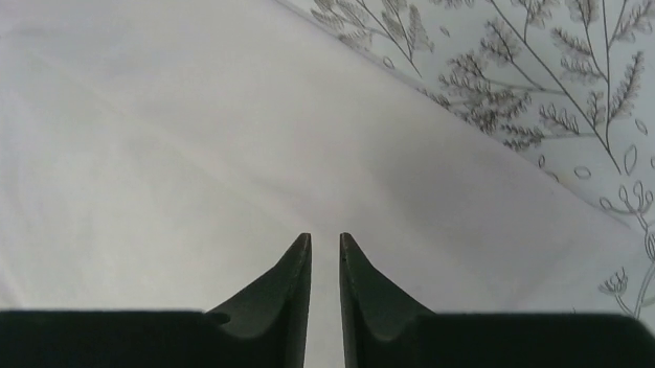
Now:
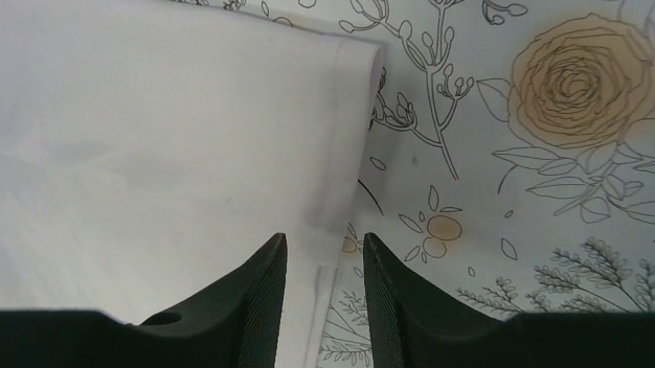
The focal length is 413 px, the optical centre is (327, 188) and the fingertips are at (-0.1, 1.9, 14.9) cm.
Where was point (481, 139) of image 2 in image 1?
out of view
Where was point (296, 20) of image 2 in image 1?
[564, 180]
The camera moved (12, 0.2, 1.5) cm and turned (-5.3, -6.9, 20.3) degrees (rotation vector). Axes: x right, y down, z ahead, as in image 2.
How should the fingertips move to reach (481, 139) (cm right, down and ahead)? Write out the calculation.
Same point in image 1: out of view, so can't triangulate
Depth ≈ 13.7 cm
Right of the camera = (x − centre x) × depth / focal length = (481 − 327) × 13.7 / 413 = 5.1 cm
Down from the camera = (y − centre y) × depth / focal length = (139 − 188) × 13.7 / 413 = -1.6 cm
Offset = (right, down, depth) − fingertips = (5.1, -1.6, 13.7) − (-0.1, 1.9, 14.9) = (5.2, -3.5, -1.2) cm
Would the fingertips close on that exact spot? no
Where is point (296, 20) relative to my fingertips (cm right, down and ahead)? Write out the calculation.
Same point in image 1: (564, 180)
Lens distortion: small
Without the rotation = (564, 180) rotated by (5.3, 6.9, -20.3) degrees = (612, 41)
Disparity in x = 612 − 296 = 316 px
Pixels from centre = 612 − 327 = 285 px
Depth = (focal length × move right − pixels from centre × move ahead) / disparity = (413 × 12 − 285 × 1.5) / 316 = (4956 − 427.5) / 316 = 4528.5 / 316 = 14.3 cm
Right of the camera = (x − centre x) × depth / focal length = (296 − 327) × 14.3 / 413 = -1.1 cm
Down from the camera = (y − centre y) × depth / focal length = (20 − 188) × 14.3 / 413 = -5.8 cm
Offset = (right, down, depth) − fingertips = (-1.1, -5.8, 14.3) − (-0.1, 1.9, 14.9) = (-1.0, -7.7, -0.6) cm
Would the fingertips close on that exact spot? no
